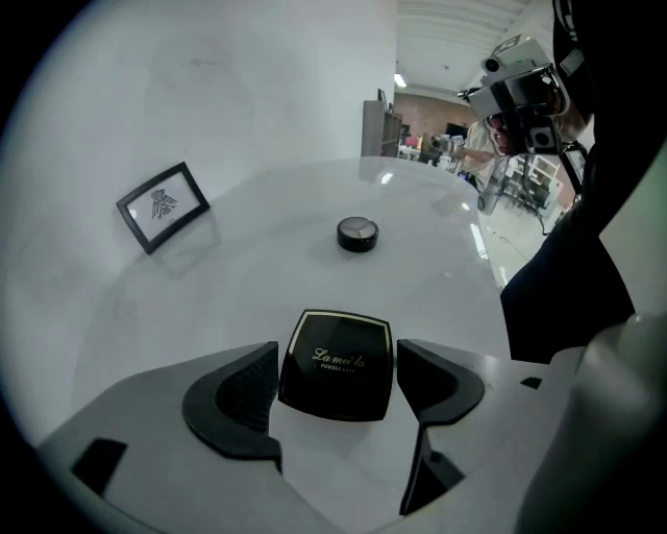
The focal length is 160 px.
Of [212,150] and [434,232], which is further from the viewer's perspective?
[212,150]

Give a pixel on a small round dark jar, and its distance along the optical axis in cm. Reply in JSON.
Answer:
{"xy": [357, 235], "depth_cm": 17.3}

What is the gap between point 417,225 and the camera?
220 millimetres

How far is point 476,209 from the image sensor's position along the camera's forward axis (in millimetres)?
278

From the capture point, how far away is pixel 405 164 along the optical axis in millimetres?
496

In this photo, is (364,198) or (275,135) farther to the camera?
(275,135)

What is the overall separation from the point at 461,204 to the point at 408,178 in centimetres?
15.6

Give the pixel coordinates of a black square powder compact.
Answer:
[338, 365]

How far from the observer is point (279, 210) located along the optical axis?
0.811 ft

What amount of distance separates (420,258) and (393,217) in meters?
0.089

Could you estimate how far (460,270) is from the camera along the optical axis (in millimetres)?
162

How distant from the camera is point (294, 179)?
1.148 ft

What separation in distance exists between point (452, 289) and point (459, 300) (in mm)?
14

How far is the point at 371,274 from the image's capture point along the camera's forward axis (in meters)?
0.159

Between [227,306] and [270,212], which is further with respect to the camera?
[270,212]

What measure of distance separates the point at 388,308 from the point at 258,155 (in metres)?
0.483

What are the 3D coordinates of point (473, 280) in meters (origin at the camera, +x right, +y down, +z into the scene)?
(0.163, 0.017, 0.152)

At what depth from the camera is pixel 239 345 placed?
110 mm

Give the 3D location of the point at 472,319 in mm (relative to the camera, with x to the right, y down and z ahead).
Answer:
(133, 52, 121)
